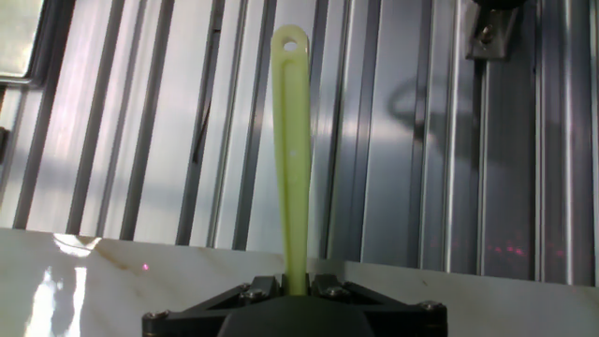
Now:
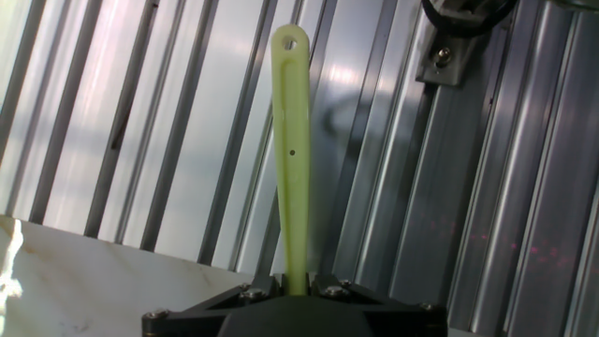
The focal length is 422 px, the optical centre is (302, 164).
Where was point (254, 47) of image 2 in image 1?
[312, 52]
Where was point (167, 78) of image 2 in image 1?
[235, 90]
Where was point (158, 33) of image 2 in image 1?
[222, 52]
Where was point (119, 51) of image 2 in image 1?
[188, 72]
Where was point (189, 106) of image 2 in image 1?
[259, 112]
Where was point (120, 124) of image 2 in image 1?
[197, 137]
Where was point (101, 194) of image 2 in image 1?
[187, 205]
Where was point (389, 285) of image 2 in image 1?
[478, 251]
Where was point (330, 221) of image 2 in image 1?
[410, 199]
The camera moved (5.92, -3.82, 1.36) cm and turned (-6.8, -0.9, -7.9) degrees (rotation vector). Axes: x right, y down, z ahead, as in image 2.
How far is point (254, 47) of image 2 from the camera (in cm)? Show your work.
In image 1: (312, 52)
Lens distortion: small
Corrected for the turn = (312, 52) rotated by (6.8, 0.9, 7.9) degrees = (339, -1)
Disparity in x = 339 - 254 = 85 px
Pixels from centre = 339 - 302 = 37 px
Depth = (focal length * move right - pixels from centre * move ahead) / disparity = (422 * 5.92 - 37 * 1.36) / 85 = (2498.24 - 50.32) / 85 = 2447.92 / 85 = 28.8 cm
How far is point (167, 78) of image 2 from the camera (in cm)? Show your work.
In image 1: (235, 90)
Lens distortion: small
Corrected for the turn = (235, 90) rotated by (6.8, 0.9, 7.9) degrees = (254, 29)
Disparity in x = 254 - 167 = 87 px
Pixels from centre = 254 - 302 = -48 px
Depth = (focal length * move right - pixels from centre * move ahead) / disparity = (422 * 5.92 - (-48) * 1.36) / 87 = (2498.24 - (-65.28)) / 87 = 2563.52 / 87 = 29.5 cm
